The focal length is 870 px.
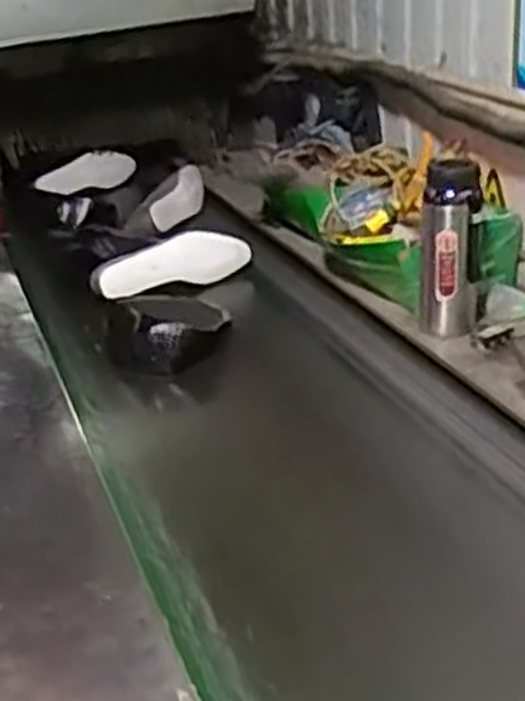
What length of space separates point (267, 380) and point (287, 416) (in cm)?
9.3

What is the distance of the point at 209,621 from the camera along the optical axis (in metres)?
0.781

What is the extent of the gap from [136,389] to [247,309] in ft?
1.348

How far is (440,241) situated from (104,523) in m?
0.607

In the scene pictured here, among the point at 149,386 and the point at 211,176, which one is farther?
the point at 211,176

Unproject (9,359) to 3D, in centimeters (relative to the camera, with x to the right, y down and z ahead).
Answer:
(-37.4, 1.5, 128.9)

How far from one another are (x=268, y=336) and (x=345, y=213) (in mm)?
251

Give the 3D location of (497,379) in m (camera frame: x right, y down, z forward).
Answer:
(0.301, 0.039, 1.129)

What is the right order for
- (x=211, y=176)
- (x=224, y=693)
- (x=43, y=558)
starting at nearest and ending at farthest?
1. (x=224, y=693)
2. (x=43, y=558)
3. (x=211, y=176)

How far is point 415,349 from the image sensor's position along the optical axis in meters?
1.326

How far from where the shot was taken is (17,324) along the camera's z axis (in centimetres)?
141.0

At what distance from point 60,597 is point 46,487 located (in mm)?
228

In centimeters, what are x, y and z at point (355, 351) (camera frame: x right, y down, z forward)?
(13.9, 0.5, 131.3)

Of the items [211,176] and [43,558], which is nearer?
[43,558]

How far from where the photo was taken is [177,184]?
1.965 metres

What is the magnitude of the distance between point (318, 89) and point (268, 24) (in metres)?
0.369

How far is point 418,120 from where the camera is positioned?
158.8cm

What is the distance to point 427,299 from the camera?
1277 millimetres

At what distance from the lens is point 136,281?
5.023 ft

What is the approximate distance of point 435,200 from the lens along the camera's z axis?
121.1 centimetres

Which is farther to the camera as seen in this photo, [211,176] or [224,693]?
[211,176]

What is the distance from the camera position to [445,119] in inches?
58.19

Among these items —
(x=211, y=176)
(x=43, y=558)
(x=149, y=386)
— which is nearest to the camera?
(x=43, y=558)
